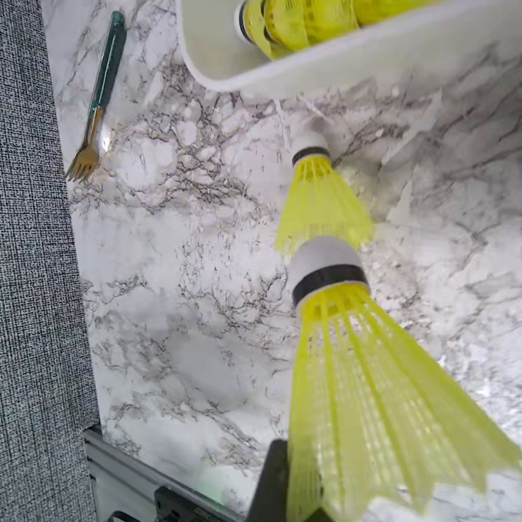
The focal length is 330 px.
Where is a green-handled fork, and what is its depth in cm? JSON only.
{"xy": [83, 165], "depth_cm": 42.5}
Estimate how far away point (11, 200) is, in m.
0.493
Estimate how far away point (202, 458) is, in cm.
36.8
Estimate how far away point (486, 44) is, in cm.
17.6
